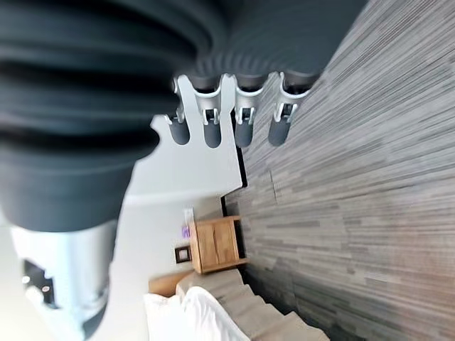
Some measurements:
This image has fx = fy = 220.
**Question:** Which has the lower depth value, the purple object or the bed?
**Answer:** bed

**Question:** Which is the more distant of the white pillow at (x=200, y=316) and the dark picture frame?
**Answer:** dark picture frame

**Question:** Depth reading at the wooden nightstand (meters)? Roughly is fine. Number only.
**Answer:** 1.73

